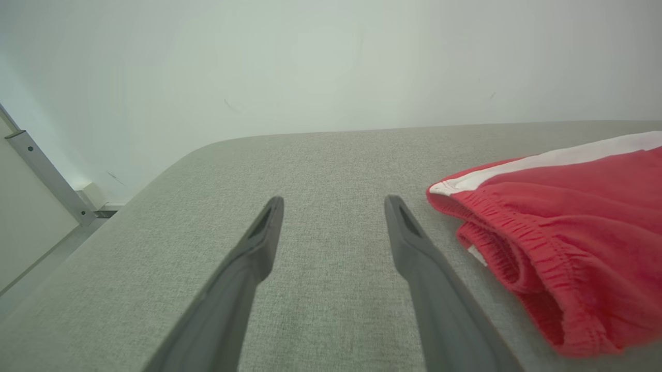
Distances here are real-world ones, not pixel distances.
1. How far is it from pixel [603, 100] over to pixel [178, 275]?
About 82.1cm.
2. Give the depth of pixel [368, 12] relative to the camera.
About 47.1cm.
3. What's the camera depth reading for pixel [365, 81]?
About 54.3cm.
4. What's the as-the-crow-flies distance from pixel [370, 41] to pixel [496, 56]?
About 25.6cm.
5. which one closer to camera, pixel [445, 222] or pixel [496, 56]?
Pixel [445, 222].
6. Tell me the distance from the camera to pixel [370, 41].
About 49.8cm.
